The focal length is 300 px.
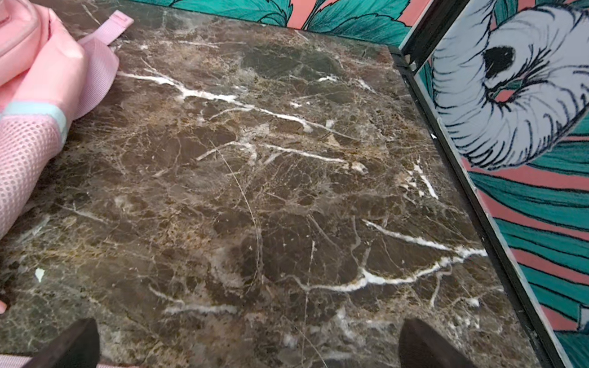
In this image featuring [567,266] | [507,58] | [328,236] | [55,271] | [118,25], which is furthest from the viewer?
[507,58]

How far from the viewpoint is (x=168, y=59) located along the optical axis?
1.017 ft

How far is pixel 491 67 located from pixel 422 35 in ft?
0.381

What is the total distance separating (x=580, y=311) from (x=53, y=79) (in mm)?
477

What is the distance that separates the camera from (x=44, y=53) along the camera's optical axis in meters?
0.195

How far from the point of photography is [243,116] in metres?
0.302

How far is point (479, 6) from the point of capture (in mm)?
431

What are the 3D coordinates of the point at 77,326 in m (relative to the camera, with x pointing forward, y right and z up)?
(0.080, -0.062, -0.038)

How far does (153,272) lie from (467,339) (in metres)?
0.236

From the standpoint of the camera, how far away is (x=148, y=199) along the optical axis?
0.737 feet

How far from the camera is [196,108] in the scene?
11.27 inches

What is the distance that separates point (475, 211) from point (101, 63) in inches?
15.62

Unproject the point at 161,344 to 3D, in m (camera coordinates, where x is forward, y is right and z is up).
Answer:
(0.183, -0.083, -0.093)

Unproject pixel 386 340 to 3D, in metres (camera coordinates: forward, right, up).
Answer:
(0.235, 0.062, -0.103)

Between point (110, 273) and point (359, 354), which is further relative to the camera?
point (359, 354)

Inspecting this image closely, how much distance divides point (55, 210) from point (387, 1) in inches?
19.02

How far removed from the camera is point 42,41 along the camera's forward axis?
21.0 centimetres

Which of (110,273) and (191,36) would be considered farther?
(191,36)

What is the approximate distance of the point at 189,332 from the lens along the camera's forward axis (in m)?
0.191

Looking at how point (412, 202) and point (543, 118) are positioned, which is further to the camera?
point (543, 118)

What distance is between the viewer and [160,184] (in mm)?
234

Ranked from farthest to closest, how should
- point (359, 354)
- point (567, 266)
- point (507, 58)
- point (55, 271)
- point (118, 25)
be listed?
point (507, 58), point (567, 266), point (118, 25), point (359, 354), point (55, 271)

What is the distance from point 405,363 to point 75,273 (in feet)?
0.642
